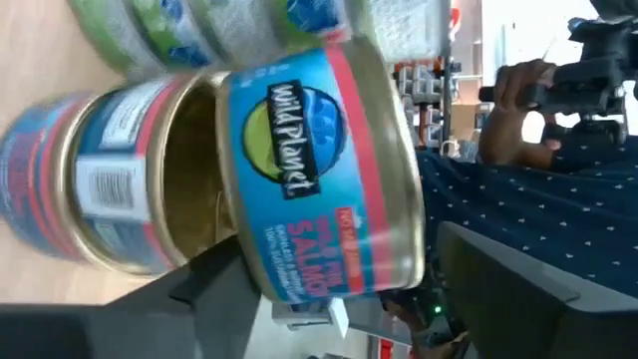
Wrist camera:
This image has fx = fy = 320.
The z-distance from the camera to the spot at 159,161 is 4 inches.
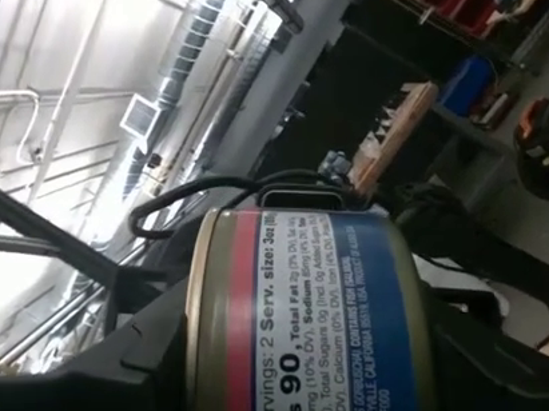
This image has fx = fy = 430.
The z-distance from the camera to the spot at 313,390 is 3 inches.
